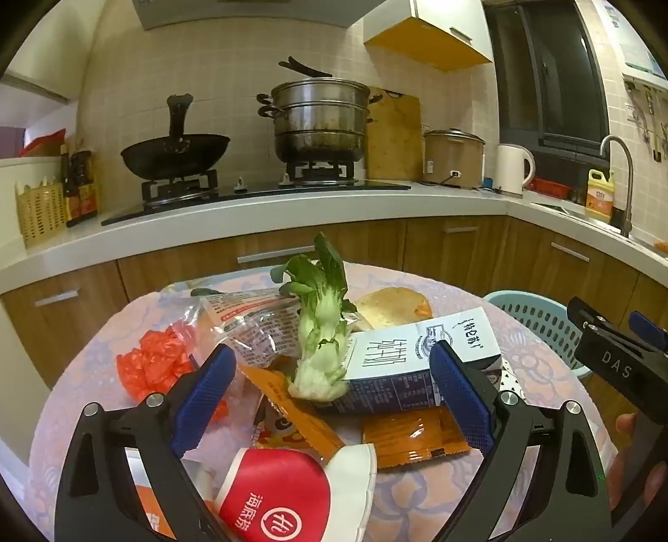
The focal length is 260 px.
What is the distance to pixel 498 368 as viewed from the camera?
120 millimetres

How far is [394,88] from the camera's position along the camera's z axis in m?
0.97

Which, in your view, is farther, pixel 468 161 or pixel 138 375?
pixel 468 161

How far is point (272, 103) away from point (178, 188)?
393 mm

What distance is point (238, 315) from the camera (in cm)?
17.3

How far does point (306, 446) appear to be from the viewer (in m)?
0.14

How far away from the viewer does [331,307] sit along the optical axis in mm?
166

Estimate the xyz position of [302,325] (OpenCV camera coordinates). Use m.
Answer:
(-0.021, 0.035, 0.163)

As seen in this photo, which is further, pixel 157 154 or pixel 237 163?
pixel 237 163

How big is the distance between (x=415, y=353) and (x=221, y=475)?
15.4 centimetres

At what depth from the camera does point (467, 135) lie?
2.645ft

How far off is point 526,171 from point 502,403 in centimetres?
125.3

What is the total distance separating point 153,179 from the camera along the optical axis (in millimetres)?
502

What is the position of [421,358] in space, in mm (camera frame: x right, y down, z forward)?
(54, 54, 147)

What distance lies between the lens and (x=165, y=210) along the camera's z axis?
0.40m

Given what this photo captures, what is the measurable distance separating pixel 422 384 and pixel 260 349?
106 mm

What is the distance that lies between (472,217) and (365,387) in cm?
66.2

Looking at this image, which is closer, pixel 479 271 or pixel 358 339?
pixel 358 339

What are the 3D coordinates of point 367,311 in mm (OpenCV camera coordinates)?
(35, 43, 270)

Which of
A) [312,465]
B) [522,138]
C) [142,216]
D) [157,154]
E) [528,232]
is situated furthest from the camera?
[522,138]

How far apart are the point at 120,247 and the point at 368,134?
1.00 meters

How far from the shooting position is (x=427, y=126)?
1.11 m

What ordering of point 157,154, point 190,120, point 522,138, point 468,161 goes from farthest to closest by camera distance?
point 522,138 → point 468,161 → point 190,120 → point 157,154
